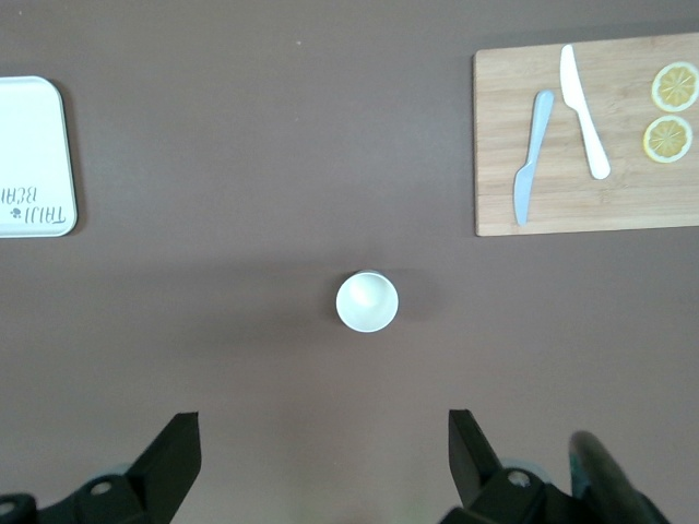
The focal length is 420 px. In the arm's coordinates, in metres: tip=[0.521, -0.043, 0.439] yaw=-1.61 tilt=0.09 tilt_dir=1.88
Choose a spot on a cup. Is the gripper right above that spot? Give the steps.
Cup: pixel (367, 297)
Spot straight below the gripper: (366, 260)
Gap right in the picture: about 0.002 m
Gap up in the picture: about -0.047 m
Picture right, in the arm's axes = (cos(yaw), sin(yaw)) = (cos(-1.61), sin(-1.61)) = (-0.039, -0.999)
Picture up, in the arm's axes = (-sin(yaw), cos(yaw)) = (0.999, -0.039)
Move = gap right * picture right + gap up * picture up = 0.002 * (-0.039, -0.999) + (-0.047) * (0.999, -0.039) = (-0.047, 0.000) m
Target = tip + move = (0.521, -0.043) + (-0.047, 0.000) = (0.474, -0.043) m
Length of the move = sqrt((-0.047)^2 + 0.000^2) = 0.047 m
Lined up (within 0.02 m)? 0.047 >= 0.02, so no
